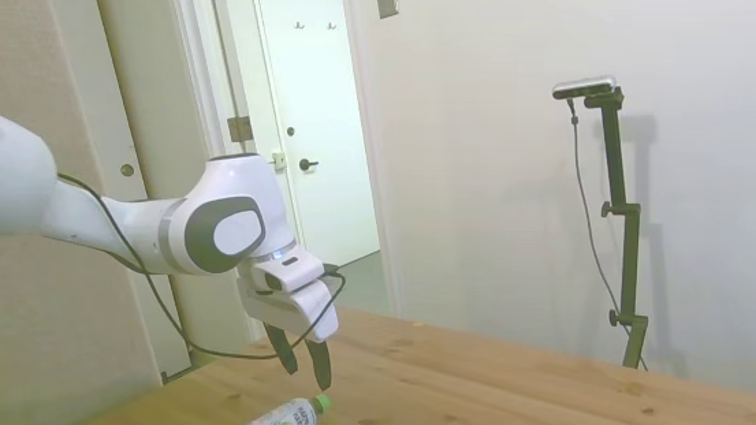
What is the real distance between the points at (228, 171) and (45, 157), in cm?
20.5
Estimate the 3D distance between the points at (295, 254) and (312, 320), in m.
0.093
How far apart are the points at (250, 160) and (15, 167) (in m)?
0.265
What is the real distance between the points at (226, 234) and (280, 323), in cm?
18.6
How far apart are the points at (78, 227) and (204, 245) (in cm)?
13.8
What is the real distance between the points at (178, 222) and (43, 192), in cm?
14.5
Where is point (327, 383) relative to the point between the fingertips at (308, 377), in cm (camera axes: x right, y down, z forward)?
3.4, -0.1, -3.5
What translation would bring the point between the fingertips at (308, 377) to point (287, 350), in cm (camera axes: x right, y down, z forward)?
-3.4, -3.8, 1.6
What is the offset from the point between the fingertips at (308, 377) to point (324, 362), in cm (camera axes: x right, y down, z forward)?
3.3, -3.3, -5.0
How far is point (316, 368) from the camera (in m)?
0.749
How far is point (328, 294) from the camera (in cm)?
69.9
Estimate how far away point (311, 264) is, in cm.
69.5
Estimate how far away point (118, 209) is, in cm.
63.8
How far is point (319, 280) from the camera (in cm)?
70.3
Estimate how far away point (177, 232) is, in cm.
59.5
